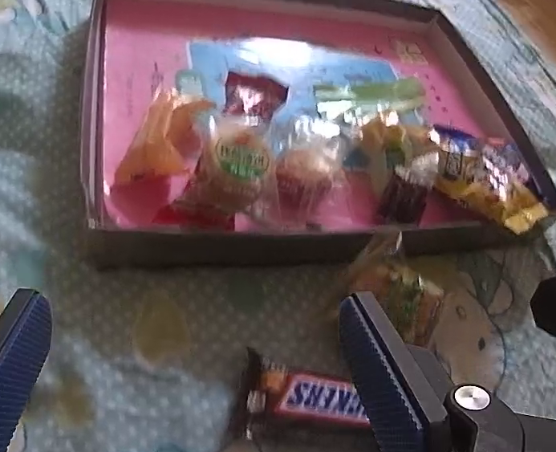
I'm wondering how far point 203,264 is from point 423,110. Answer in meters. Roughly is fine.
0.22 m.
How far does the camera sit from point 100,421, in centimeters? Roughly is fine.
18 cm.
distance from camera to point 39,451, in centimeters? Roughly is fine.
16 cm.
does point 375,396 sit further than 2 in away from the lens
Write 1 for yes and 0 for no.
1
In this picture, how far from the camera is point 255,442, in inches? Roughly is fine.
8 in.
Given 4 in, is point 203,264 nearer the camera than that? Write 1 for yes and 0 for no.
0
